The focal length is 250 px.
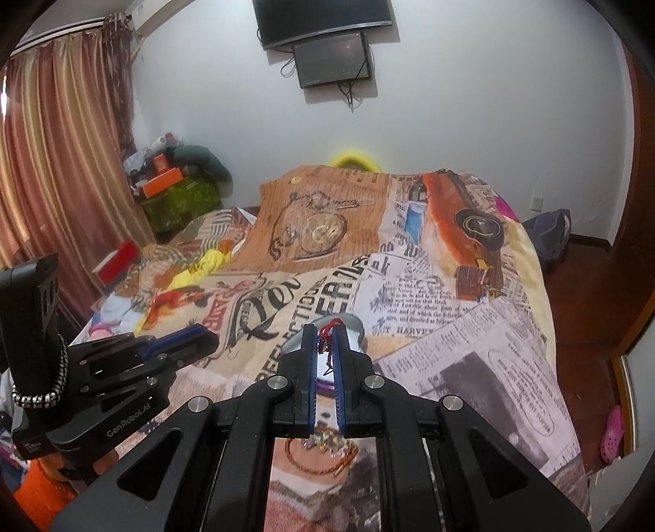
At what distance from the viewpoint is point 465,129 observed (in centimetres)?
102.4

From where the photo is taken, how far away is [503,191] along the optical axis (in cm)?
114.9

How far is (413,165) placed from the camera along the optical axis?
126.5 centimetres

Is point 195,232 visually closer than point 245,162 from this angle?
Yes

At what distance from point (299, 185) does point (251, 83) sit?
42.28 inches

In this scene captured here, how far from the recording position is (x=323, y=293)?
36.3 centimetres

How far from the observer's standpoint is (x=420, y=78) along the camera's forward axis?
0.94 meters

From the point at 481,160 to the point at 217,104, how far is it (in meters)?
1.66

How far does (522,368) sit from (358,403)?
0.848 ft

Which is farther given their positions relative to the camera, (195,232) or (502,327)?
(195,232)

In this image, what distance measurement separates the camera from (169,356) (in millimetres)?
134

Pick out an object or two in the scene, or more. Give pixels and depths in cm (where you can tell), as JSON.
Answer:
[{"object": "tin", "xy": [354, 327], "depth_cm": 28.8}, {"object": "red string bracelet", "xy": [328, 327]}]

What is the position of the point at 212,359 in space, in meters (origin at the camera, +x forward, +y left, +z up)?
(0.323, 0.152, -0.126)

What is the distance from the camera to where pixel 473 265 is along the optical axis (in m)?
0.49

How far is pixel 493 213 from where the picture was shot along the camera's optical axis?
544 mm

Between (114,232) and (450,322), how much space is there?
1966mm

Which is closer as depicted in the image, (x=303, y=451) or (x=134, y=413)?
(x=134, y=413)

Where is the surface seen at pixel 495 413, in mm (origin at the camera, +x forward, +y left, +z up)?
(173, -173, -140)
